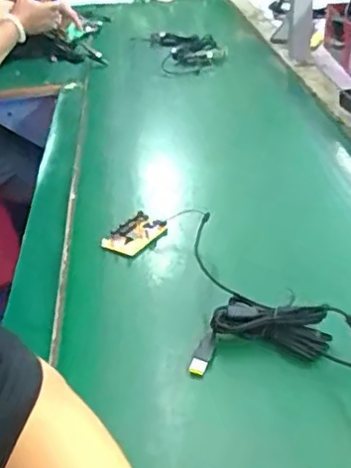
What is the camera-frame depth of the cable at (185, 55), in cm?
137.9
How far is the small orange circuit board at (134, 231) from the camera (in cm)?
70.4
